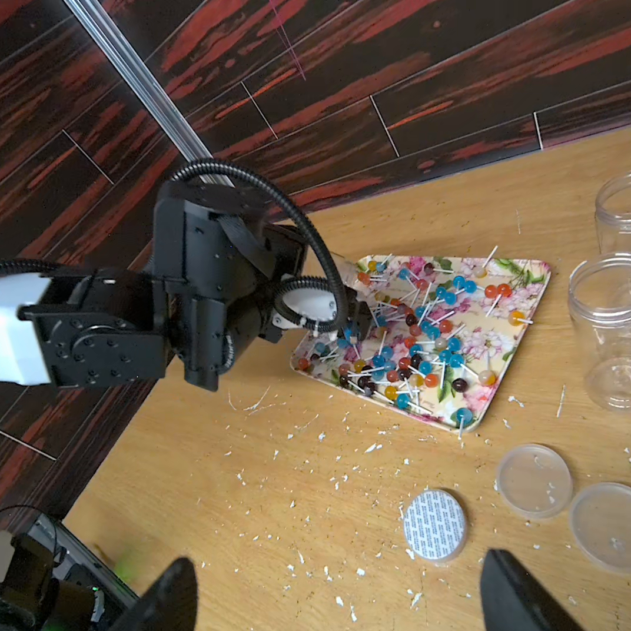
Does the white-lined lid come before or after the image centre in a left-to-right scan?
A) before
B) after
B

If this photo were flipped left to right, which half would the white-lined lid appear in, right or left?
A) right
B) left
B

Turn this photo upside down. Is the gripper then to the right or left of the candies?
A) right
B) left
A

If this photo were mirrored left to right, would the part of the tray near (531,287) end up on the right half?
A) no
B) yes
A

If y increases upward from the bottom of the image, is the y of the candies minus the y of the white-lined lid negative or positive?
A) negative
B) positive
B

